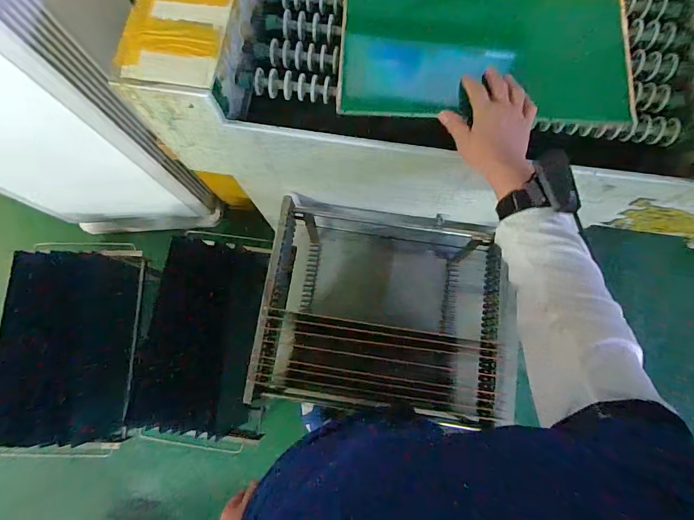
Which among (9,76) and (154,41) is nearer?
(154,41)

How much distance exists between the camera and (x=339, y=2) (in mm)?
635

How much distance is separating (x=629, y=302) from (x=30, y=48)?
1.266 m

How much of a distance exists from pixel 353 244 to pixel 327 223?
0.102 metres

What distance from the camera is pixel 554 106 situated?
758mm

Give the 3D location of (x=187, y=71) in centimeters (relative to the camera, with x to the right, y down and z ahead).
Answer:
(-21.8, -25.7, 53.1)

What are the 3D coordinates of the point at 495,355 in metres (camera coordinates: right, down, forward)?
(0.281, 0.181, 0.738)

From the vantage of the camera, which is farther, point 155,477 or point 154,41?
point 155,477

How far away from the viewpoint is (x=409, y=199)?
80.3 cm

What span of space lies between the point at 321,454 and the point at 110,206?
1.106 meters

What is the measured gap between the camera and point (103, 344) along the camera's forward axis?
1275mm

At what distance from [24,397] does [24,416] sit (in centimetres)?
5.4

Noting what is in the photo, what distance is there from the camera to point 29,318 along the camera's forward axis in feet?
3.970

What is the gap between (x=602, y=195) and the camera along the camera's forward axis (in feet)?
2.048

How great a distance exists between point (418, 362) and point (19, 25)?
3.050 ft

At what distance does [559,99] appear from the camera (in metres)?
0.743

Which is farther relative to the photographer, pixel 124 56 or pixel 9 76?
pixel 9 76

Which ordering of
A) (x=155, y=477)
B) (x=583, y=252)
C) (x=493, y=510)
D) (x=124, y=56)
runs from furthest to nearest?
(x=155, y=477) > (x=493, y=510) > (x=124, y=56) > (x=583, y=252)

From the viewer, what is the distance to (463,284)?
39.13 inches

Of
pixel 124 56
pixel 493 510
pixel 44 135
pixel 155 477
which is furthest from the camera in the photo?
pixel 155 477

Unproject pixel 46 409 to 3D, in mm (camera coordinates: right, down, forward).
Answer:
(-908, 453, 1178)

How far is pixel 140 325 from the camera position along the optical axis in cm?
130.2

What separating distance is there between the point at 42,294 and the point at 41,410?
35.1cm
